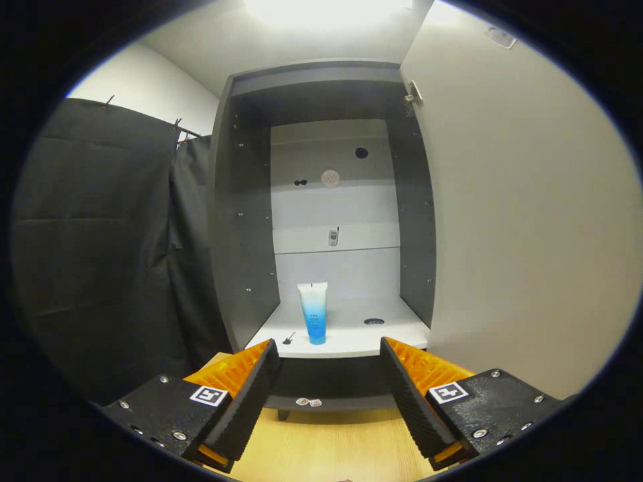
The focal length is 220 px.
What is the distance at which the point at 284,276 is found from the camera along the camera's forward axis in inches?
23.22

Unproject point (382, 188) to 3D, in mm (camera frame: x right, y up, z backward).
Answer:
(165, 167, -571)

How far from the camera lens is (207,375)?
3.28 inches

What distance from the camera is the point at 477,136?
168 mm

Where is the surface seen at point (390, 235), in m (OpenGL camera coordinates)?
(0.185, 0.018, -0.566)

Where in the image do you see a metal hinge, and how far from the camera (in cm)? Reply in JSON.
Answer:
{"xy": [412, 93], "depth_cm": 27.0}

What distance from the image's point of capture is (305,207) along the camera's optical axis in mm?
587

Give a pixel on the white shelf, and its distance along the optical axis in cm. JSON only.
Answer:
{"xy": [360, 338], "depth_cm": 35.8}

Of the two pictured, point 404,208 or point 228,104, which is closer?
point 228,104

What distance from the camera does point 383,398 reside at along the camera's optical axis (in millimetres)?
345

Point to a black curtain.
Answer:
(105, 248)

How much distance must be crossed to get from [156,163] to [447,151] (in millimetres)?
1194

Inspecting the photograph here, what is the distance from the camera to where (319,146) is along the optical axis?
1.922 feet

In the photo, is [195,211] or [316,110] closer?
[316,110]

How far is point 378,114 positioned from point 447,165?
1.302 feet

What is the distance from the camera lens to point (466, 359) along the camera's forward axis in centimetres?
19.3

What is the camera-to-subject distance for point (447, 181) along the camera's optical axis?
0.840 ft

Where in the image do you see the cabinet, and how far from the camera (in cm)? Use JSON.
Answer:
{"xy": [242, 221], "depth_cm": 40.3}

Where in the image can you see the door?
(534, 221)

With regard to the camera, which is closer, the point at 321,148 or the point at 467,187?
the point at 467,187

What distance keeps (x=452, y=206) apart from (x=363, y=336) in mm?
296

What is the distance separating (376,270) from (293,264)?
22.5 centimetres

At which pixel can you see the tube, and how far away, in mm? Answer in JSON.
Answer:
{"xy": [314, 312], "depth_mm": 339}
